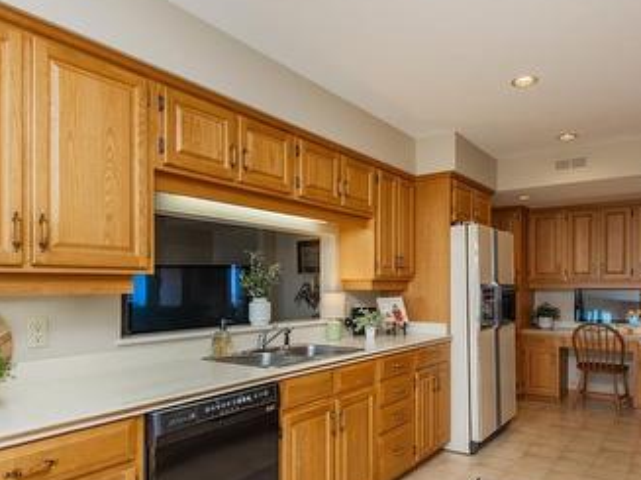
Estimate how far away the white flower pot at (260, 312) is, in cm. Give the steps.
Edges: (260, 297), (260, 327)
Physical size ≈ 18.1 cm
Size in the image = 327 − 297 = 30 px
Focal length ≈ 490 px
Depth = focal length × physical size / size in the image = 490 × 18.1 / 30 = 295.6 cm
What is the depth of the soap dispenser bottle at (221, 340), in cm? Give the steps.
Edges: (221, 318), (221, 357)
Physical size ≈ 21.1 cm
Size in the image = 357 − 318 = 39 px
Depth = focal length × physical size / size in the image = 490 × 21.1 / 39 = 265.1 cm
